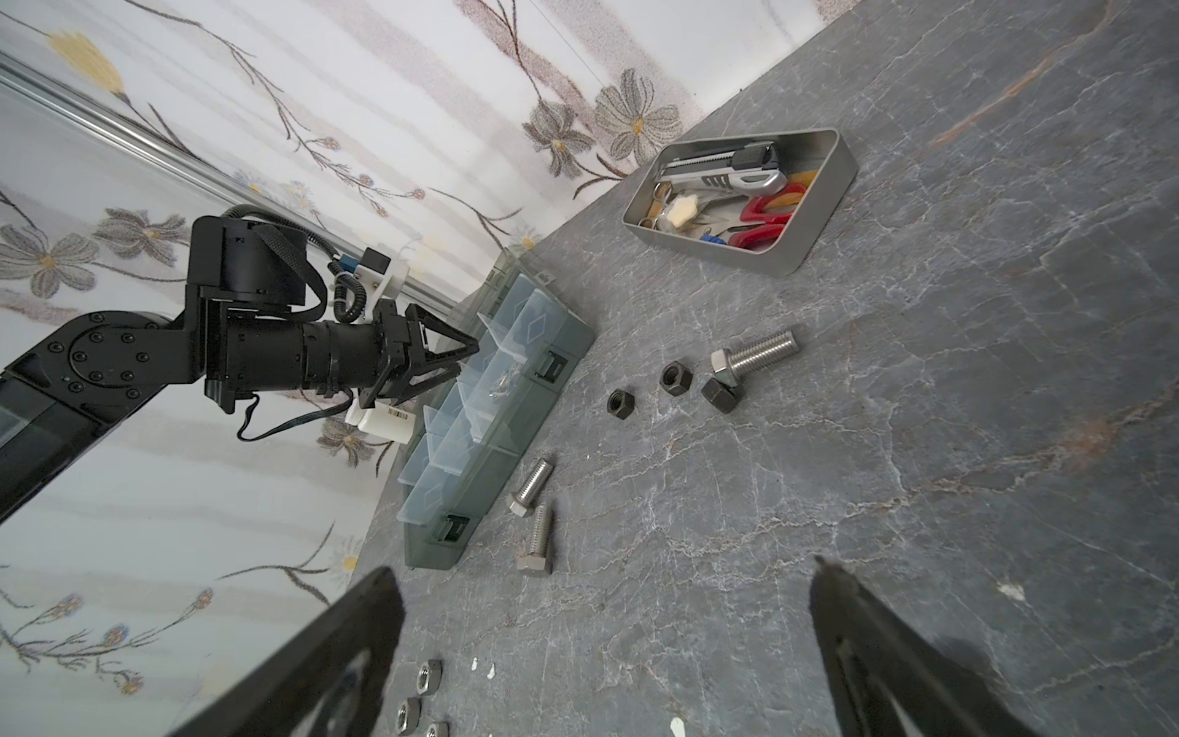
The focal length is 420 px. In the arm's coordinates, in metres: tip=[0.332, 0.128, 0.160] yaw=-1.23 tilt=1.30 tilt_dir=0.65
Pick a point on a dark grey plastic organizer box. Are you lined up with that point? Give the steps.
Dark grey plastic organizer box: at (812, 149)
Going straight down, the gripper lands at: (865, 648)
Offset right in the image ≈ 0.077 m, after correcting for the viewing angle (in raw pixels, the point is left of the landing spot)
Offset up in the image ≈ 0.262 m
Image right, in the arm's axes = (cos(yaw), sin(yaw)) = (cos(-1.23), sin(-1.23)) = (0.334, -0.942)
Image up, in the arm's axes = (-sin(yaw), cos(yaw)) = (0.942, 0.334)
Move = offset right * image right + offset up * image up = 0.077 * (0.334, -0.942) + 0.262 * (0.942, 0.334) = (0.273, 0.015) m
New position = tip + move = (0.332, 0.128) + (0.273, 0.015) = (0.605, 0.143) m
Length of the move = sqrt(0.273^2 + 0.015^2) = 0.273 m
Lined up (within 0.02 m)? 0.273 >= 0.02, so no
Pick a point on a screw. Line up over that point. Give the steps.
Screw: at (731, 364)
Going straight down, the gripper lands at: (865, 648)
Offset right in the image ≈ -0.017 m
Offset up in the image ≈ 0.140 m
Image right, in the arm's axes = (cos(yaw), sin(yaw)) = (cos(-1.23), sin(-1.23)) = (0.334, -0.942)
Image up, in the arm's axes = (-sin(yaw), cos(yaw)) = (0.942, 0.334)
Move = offset right * image right + offset up * image up = -0.017 * (0.334, -0.942) + 0.140 * (0.942, 0.334) = (0.126, 0.063) m
New position = tip + move = (0.332, 0.128) + (0.126, 0.063) = (0.458, 0.191) m
Length of the move = sqrt(0.126^2 + 0.063^2) = 0.141 m
Lined up already (within 0.02 m)? 0.141 >= 0.02, so no
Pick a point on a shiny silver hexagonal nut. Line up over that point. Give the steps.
Shiny silver hexagonal nut: at (431, 669)
Going straight down, the gripper lands at: (865, 648)
Offset right in the image ≈ -0.380 m
Offset up in the image ≈ 0.017 m, after correcting for the viewing angle (in raw pixels, the point is below the landing spot)
Image right, in the arm's axes = (cos(yaw), sin(yaw)) = (cos(-1.23), sin(-1.23)) = (0.334, -0.942)
Image up, in the arm's axes = (-sin(yaw), cos(yaw)) = (0.942, 0.334)
Move = offset right * image right + offset up * image up = -0.380 * (0.334, -0.942) + 0.017 * (0.942, 0.334) = (-0.111, 0.364) m
New position = tip + move = (0.332, 0.128) + (-0.111, 0.364) = (0.221, 0.492) m
Length of the move = sqrt((-0.111)^2 + 0.364^2) = 0.381 m
Lined up already (within 0.02 m)? 0.381 >= 0.02, so no
